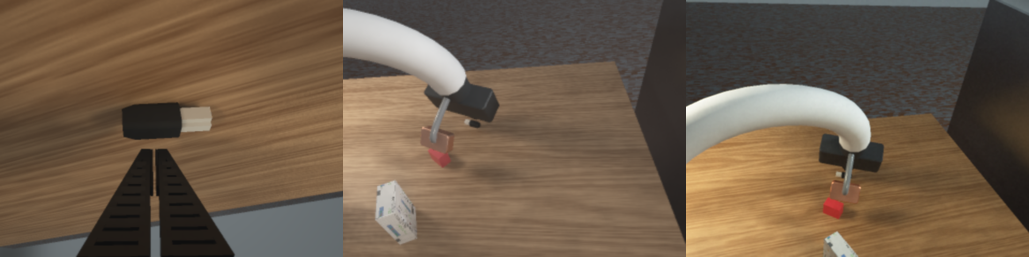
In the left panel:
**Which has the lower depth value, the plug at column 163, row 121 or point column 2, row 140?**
When the plug at column 163, row 121 and point column 2, row 140 are compared by distance to the camera, the closer is the plug at column 163, row 121.

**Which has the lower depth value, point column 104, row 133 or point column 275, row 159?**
When point column 104, row 133 and point column 275, row 159 are compared by distance to the camera, the closer is point column 104, row 133.

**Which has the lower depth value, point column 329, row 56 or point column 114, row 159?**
When point column 329, row 56 and point column 114, row 159 are compared by distance to the camera, the closer is point column 329, row 56.

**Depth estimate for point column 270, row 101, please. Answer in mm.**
Relative to the camera, point column 270, row 101 sits at a depth of 147 mm.

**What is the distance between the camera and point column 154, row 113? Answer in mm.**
Judging by eye, point column 154, row 113 is 130 mm from the camera.

